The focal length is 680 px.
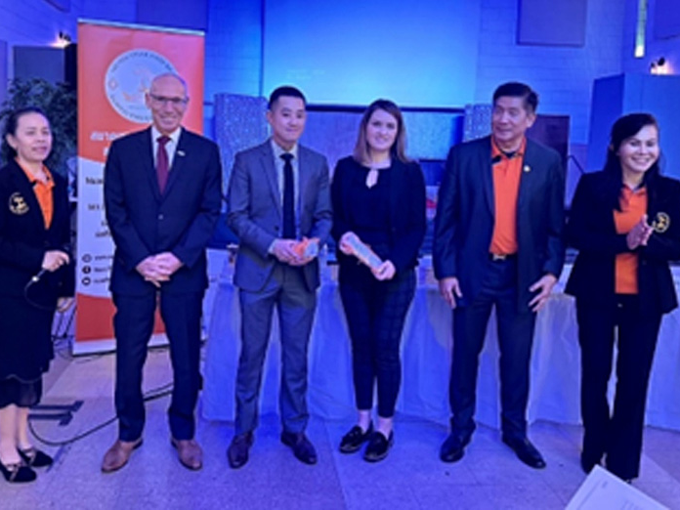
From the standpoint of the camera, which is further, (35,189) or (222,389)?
(222,389)

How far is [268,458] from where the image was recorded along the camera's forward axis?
9.53 feet

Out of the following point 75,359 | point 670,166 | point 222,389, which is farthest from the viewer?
point 670,166

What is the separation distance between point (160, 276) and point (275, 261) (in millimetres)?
462

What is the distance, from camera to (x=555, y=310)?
131 inches

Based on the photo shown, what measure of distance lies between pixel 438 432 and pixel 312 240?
1251 millimetres

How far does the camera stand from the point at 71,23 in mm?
9969

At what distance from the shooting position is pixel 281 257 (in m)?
2.68

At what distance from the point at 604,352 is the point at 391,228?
0.99 metres

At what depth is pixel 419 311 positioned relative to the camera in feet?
10.8

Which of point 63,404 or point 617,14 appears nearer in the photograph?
point 63,404

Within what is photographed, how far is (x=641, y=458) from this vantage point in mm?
3094

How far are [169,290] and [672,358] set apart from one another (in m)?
2.43

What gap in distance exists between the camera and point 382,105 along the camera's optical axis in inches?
110

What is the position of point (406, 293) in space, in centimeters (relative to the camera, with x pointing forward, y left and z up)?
(288, -28, -16)

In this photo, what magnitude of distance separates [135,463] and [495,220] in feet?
5.90

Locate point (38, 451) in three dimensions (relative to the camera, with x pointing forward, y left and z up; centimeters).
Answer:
(276, 123, -81)

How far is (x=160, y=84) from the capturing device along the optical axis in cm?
266

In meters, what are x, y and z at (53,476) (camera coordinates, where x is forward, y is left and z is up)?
(2.67, 1.13, -0.87)

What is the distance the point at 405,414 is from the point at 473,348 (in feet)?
2.17

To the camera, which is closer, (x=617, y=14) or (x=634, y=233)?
(x=634, y=233)

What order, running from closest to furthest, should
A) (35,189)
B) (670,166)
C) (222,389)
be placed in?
(35,189) < (222,389) < (670,166)

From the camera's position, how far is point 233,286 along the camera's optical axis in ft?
10.4
